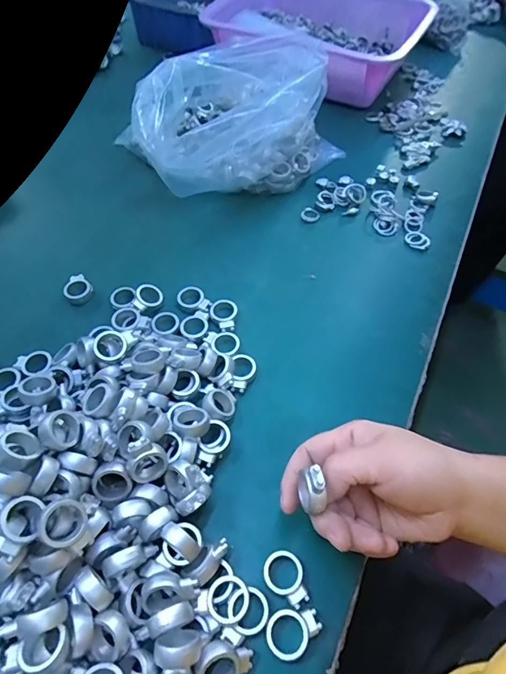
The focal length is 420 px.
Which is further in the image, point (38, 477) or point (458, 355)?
point (458, 355)

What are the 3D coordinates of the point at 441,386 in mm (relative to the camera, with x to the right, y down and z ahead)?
(499, 130, 1124)

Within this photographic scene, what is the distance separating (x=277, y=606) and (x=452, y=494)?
13.2 centimetres

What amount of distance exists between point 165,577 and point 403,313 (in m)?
0.305

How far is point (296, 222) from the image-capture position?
489 millimetres

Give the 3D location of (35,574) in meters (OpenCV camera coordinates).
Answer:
(-0.125, 0.137, 0.245)

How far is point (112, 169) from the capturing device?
0.561 m

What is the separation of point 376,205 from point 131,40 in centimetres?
55.6

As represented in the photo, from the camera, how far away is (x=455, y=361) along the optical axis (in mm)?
1184

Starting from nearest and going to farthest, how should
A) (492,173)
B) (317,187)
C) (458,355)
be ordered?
(317,187), (492,173), (458,355)

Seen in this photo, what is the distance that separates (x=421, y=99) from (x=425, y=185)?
208mm

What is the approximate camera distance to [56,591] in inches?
9.77

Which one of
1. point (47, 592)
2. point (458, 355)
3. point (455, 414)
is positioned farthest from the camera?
point (458, 355)

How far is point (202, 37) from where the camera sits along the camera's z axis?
655 mm

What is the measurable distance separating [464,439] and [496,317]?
38.1cm

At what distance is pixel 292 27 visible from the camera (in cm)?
66.8

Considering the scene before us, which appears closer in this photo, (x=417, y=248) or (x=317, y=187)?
(x=417, y=248)

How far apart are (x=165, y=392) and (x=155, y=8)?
25.81 inches

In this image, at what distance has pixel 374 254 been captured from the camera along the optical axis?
463mm

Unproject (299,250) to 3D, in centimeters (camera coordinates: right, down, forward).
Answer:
(5.0, -9.4, 46.1)

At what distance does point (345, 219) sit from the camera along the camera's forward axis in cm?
49.0

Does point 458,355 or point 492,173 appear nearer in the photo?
point 492,173

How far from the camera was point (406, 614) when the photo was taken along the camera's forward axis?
39.1 cm
